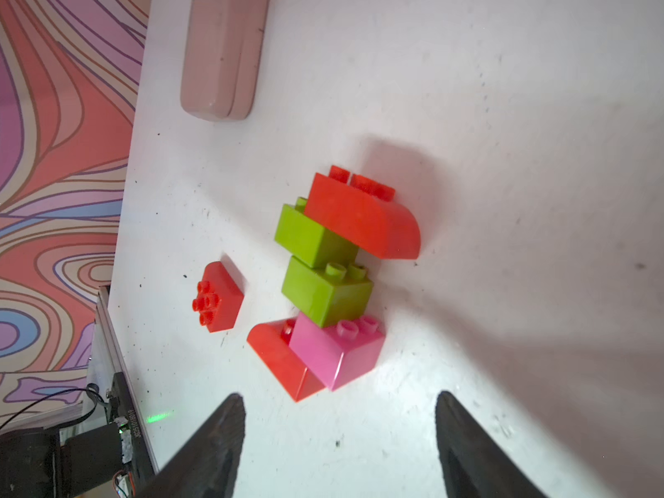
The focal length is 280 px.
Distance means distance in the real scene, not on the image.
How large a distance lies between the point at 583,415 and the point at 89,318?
2.507 feet

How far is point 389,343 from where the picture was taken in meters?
0.139

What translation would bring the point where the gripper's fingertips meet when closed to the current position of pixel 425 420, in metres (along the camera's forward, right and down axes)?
(0.030, 0.039, 0.022)

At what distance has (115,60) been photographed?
1.507 ft

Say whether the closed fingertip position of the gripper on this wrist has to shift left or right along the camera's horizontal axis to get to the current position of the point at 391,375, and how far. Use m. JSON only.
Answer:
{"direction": "right", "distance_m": 0.025}

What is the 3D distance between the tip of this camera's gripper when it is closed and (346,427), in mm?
73

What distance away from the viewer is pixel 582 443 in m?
0.089

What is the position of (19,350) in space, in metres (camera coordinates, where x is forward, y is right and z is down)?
(0.528, -0.568, 0.173)

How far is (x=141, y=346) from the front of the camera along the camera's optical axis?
39.9cm

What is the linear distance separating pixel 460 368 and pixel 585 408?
4.0 cm

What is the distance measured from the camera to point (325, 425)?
165mm

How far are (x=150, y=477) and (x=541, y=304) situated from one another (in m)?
0.446

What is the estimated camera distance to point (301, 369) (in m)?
0.133

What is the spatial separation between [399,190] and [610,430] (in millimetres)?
109

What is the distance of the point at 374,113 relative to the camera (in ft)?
0.476

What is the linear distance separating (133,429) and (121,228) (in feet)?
0.940

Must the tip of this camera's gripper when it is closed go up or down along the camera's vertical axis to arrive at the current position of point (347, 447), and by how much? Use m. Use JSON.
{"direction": "down", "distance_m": 0.052}

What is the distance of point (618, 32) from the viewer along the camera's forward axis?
0.084m

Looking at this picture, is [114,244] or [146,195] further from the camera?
[114,244]

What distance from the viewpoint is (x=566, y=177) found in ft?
0.300

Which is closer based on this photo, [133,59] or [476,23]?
[476,23]

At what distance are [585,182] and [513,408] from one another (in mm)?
79

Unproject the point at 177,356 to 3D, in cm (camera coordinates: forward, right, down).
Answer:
(31.3, -16.9, 11.0)

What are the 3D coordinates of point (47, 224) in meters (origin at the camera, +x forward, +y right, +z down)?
(0.485, -0.478, -0.038)

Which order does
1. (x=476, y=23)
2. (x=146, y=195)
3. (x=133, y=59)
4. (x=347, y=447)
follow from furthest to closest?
1. (x=133, y=59)
2. (x=146, y=195)
3. (x=347, y=447)
4. (x=476, y=23)

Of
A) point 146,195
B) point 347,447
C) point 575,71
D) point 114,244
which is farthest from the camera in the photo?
point 114,244

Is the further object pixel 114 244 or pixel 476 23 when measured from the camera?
pixel 114 244
